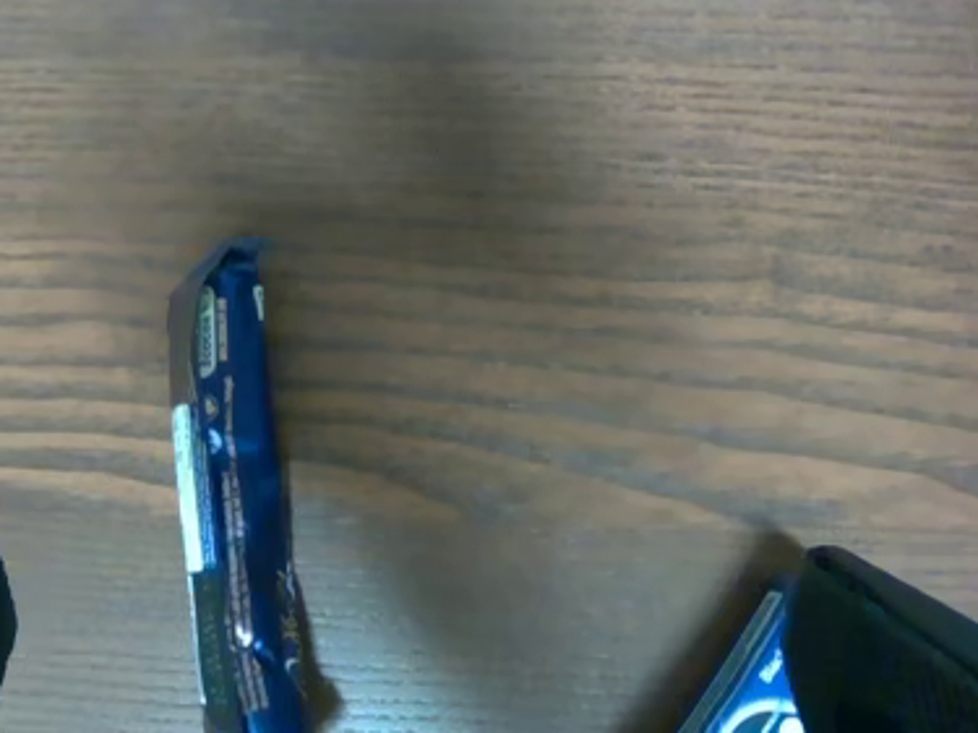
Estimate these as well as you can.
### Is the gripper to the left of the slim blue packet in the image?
Nope

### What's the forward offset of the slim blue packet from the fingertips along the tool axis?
3.8 inches

